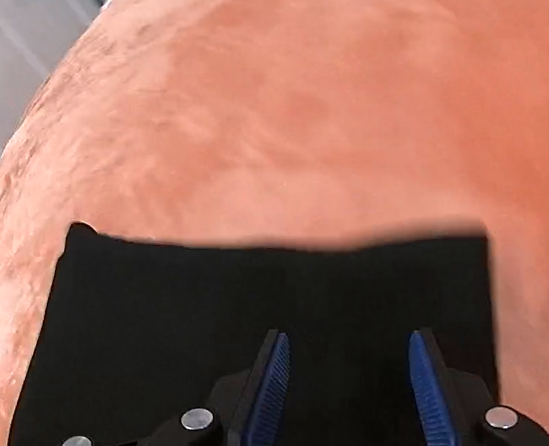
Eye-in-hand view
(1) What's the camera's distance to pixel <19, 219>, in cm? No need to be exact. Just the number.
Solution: 51
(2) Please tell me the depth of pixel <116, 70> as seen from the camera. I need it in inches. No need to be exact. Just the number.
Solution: 25
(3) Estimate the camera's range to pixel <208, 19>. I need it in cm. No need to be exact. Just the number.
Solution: 57
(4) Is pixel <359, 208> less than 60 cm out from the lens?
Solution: yes
